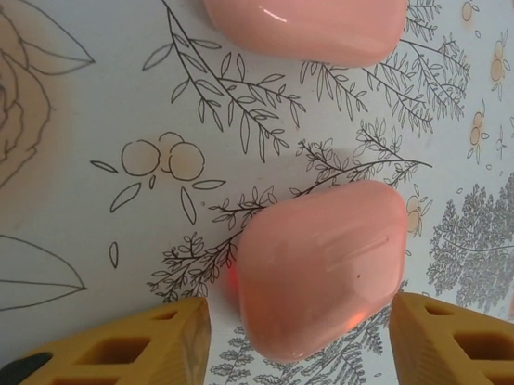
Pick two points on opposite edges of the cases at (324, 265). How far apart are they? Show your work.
Real size ≈ 4.1 cm
Edges: (305, 196), (343, 334)
Apparent size = √((343 - 305)² + (334 - 196)²) = 143 px
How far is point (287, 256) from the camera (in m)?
0.087
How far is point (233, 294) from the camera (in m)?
0.101
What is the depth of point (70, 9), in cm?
6.7
